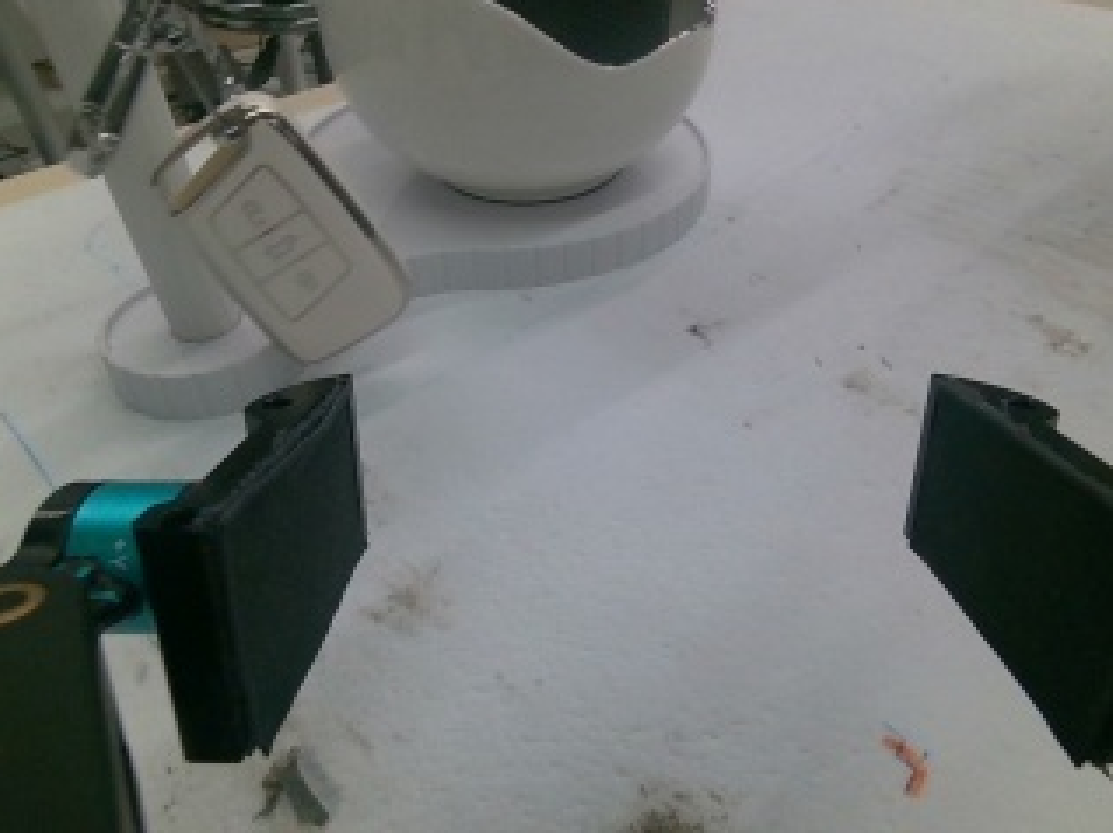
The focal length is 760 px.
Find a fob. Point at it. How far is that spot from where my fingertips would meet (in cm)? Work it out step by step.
Where the fingertips would meet: at (635, 463), depth ≈ 11.4 cm
Fob: at (306, 264), depth ≈ 19.5 cm
Forward = object depth - fingertip depth = 19.5 - 11.4 = 8.1 cm
Right of the fingertips ≈ -7.8 cm
Down from the fingertips ≈ -4.6 cm
Total distance = sqrt(forward^2 + right^2 + down^2) = sqrt(8.1^2 + (-7.8)^2 + (-4.6)^2) = 12.1 cm
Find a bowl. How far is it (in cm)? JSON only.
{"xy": [523, 89], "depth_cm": 22.5}
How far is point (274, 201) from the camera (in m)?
0.183
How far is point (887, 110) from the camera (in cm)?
38.4
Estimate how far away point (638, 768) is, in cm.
14.4
